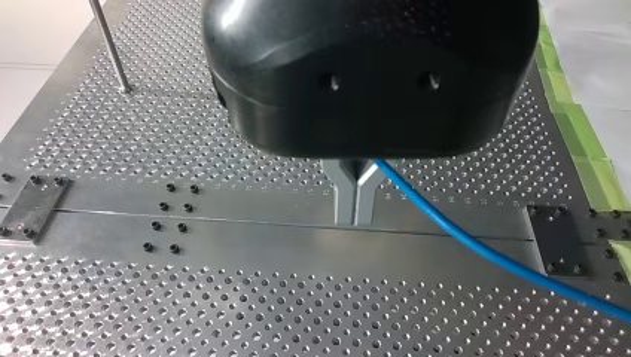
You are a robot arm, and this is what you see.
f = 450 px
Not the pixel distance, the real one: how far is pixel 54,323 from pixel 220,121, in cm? 33.7 centimeters
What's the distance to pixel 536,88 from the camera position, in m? 0.726 meters
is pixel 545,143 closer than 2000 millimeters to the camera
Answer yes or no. yes
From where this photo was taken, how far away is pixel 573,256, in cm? 51.8 centimeters
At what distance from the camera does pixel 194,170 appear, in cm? 59.8 centimeters
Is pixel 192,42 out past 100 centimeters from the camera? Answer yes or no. no
